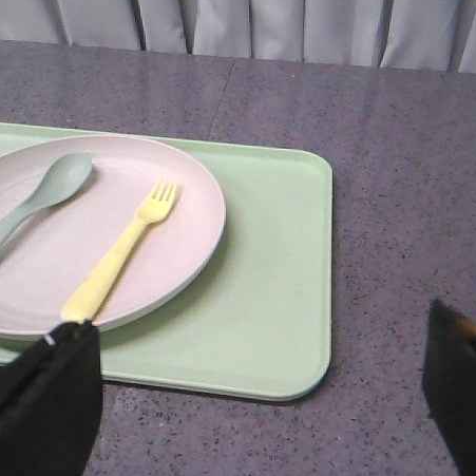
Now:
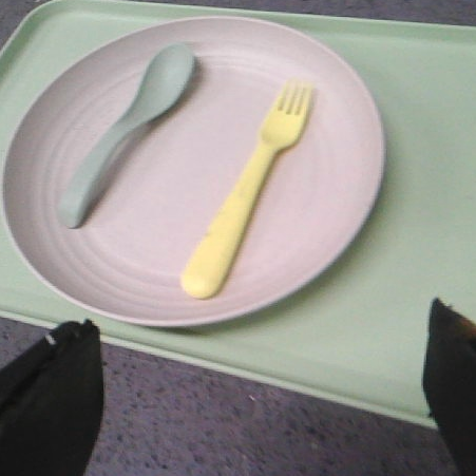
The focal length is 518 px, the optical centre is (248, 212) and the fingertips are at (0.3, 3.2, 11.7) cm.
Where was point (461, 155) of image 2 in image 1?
[284, 228]
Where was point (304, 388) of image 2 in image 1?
[155, 380]
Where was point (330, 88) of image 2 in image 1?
[193, 184]
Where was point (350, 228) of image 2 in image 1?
[196, 269]
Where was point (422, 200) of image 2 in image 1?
[255, 256]
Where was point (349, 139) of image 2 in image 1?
[204, 216]
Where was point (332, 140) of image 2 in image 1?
[192, 218]
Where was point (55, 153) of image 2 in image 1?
out of view
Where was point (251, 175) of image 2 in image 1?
[126, 239]
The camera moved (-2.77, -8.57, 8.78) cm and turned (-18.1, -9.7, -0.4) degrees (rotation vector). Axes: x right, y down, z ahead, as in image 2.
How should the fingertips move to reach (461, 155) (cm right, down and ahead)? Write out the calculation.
Same point in image 1: (284, 228)
Lens distortion: small
With the camera's turn undone = (284, 228) rotated by (18.1, 9.7, 0.4) degrees = (379, 59)
Disparity in y = 59 - 155 = -96 px
Pixels from centre = 59 - 212 = -153 px
Depth = (focal length * move down - pixels from centre * move ahead) / disparity = (518 * (-8.57) - (-153) * 8.78) / (-96) = (-4439.26 - (-1343.34)) / (-96) = -3095.92 / (-96) = 32.2 cm
Right of the camera = (x - centre x) * depth / focal length = (461 - 248) * 32.2 / 518 = 13.2 cm
Down from the camera = (y - centre y) * depth / focal length = (155 - 212) * 32.2 / 518 = -3.5 cm
Offset = (right, down, depth) - fingertips = (13.2, -3.5, 32.2) - (0.3, 3.2, 11.7) = (12.9, -6.7, 20.5) cm
Is that point where the fingertips would close? no
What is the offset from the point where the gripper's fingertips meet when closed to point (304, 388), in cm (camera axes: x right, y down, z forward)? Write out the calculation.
Same point in image 1: (155, 380)
Lens distortion: small
With the camera's turn undone = (155, 380) rotated by (18.1, 9.7, 0.4) degrees = (246, 209)
Disparity in y = 209 - 388 = -179 px
Pixels from centre = 209 - 212 = -3 px
Depth = (focal length * move down - pixels from centre * move ahead) / disparity = (518 * (-8.57) - (-3) * 8.78) / (-179) = (-4439.26 - (-26.34)) / (-179) = -4412.92 / (-179) = 24.7 cm
Right of the camera = (x - centre x) * depth / focal length = (304 - 248) * 24.7 / 518 = 2.7 cm
Down from the camera = (y - centre y) * depth / focal length = (388 - 212) * 24.7 / 518 = 8.4 cm
Offset = (right, down, depth) - fingertips = (2.7, 8.4, 24.7) - (0.3, 3.2, 11.7) = (2.4, 5.2, 13.0) cm
Is that point where the fingertips would close? no
